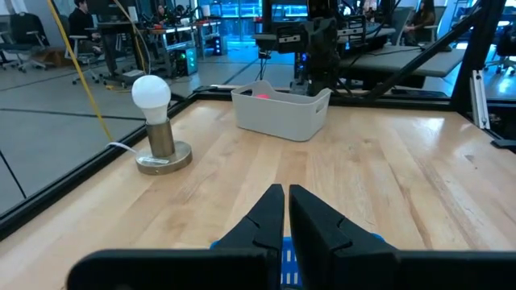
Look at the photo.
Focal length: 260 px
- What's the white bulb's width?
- 5.4 centimetres
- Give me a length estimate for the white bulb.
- 7.8 centimetres
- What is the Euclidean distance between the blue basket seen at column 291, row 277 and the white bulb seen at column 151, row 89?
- 32.9 centimetres
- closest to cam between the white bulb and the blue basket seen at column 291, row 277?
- The blue basket
